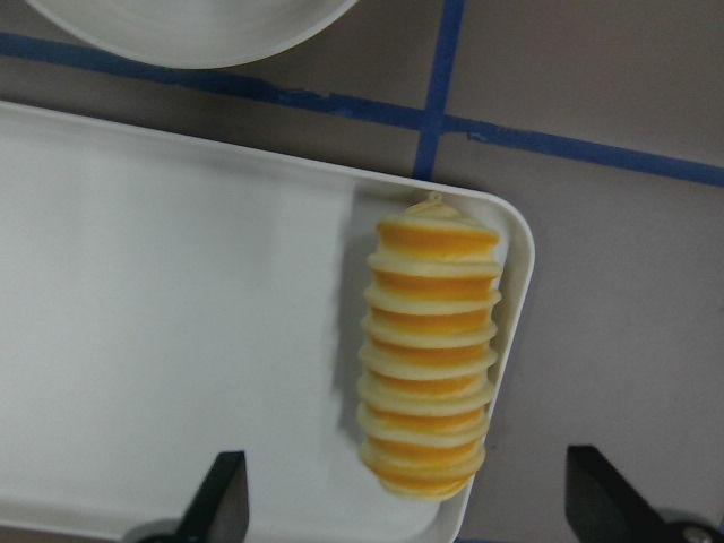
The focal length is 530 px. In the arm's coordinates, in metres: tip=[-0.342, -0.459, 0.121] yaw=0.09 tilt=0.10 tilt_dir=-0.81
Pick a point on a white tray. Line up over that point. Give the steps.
White tray: at (184, 276)
Spot straight below the gripper: (378, 360)
Error right in the image: about -0.095 m
Error up in the image: about 0.037 m
Image right, in the arm's axes = (cos(yaw), sin(yaw)) = (cos(0.09), sin(0.09)) = (0.996, 0.090)
Image up, in the arm's axes = (-sin(yaw), cos(yaw)) = (-0.090, 0.996)
Move = error right * image right + error up * image up = -0.095 * (0.996, 0.090) + 0.037 * (-0.090, 0.996) = (-0.098, 0.028) m
New position = tip + move = (-0.342, -0.459) + (-0.098, 0.028) = (-0.440, -0.431) m
Distance to move = sqrt((-0.098)^2 + 0.028^2) = 0.102 m
Already lined up (within 0.02 m)? 0.102 >= 0.02, so no
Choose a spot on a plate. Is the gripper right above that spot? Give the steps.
Plate: at (164, 33)
Spot straight below the gripper: (378, 360)
Error right in the image: about -0.090 m
Error up in the image: about 0.149 m
Image right, in the arm's axes = (cos(yaw), sin(yaw)) = (cos(0.09), sin(0.09)) = (0.996, 0.090)
Image up, in the arm's axes = (-sin(yaw), cos(yaw)) = (-0.090, 0.996)
Move = error right * image right + error up * image up = -0.090 * (0.996, 0.090) + 0.149 * (-0.090, 0.996) = (-0.103, 0.140) m
New position = tip + move = (-0.342, -0.459) + (-0.103, 0.140) = (-0.445, -0.319) m
Distance to move = sqrt((-0.103)^2 + 0.140^2) = 0.174 m
Lined up (within 0.02 m)? 0.174 >= 0.02, so no
